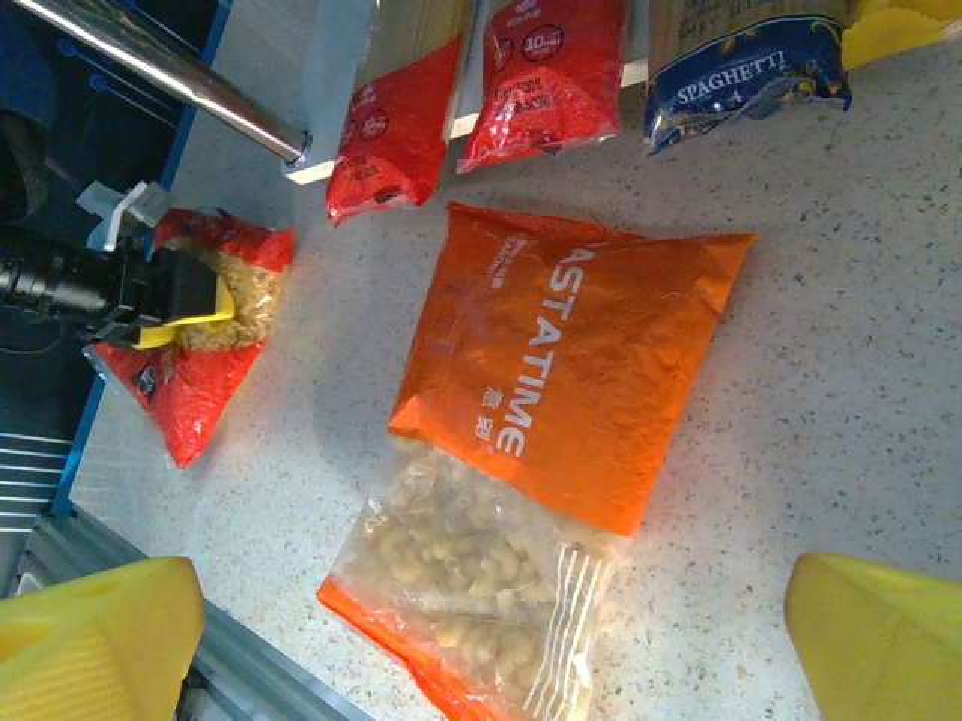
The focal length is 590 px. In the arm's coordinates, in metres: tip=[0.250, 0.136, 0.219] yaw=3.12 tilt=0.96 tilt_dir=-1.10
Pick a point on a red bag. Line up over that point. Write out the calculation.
Red bag: pixel (552, 51)
Going straight down, the gripper lands at: (758, 576)
Offset right in the picture ≈ -0.032 m
Offset up in the picture ≈ 0.226 m
Picture right, in the arm's axes = (cos(yaw), sin(yaw)) = (cos(3.12), sin(3.12)) = (-1.000, 0.022)
Picture up, in the arm's axes = (-sin(yaw), cos(yaw)) = (-0.022, -1.000)
Move = offset right · picture right + offset up · picture up = -0.032 · (-1.000, 0.022) + 0.226 · (-0.022, -1.000) = (0.027, -0.227) m
New position = tip + move = (0.250, 0.136) + (0.027, -0.227) = (0.277, -0.091) m
Distance to move = √(0.027² + (-0.227)²) = 0.229 m
Lined up to begin with (within 0.02 m)? 0.229 ≥ 0.02, so no
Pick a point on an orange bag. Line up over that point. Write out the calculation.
Orange bag: pixel (562, 337)
Going straight down, the gripper lands at: (758, 576)
Offset right in the picture ≈ -0.061 m
Offset up in the picture ≈ 0.110 m
Picture right, in the arm's axes = (cos(yaw), sin(yaw)) = (cos(3.12), sin(3.12)) = (-1.000, 0.022)
Picture up, in the arm's axes = (-sin(yaw), cos(yaw)) = (-0.022, -1.000)
Move = offset right · picture right + offset up · picture up = -0.061 · (-1.000, 0.022) + 0.110 · (-0.022, -1.000) = (0.059, -0.111) m
New position = tip + move = (0.250, 0.136) + (0.059, -0.111) = (0.309, 0.025) m
Distance to move = √(0.059² + (-0.111)²) = 0.126 m
Lined up to begin with (within 0.02 m)? 0.126 ≥ 0.02, so no
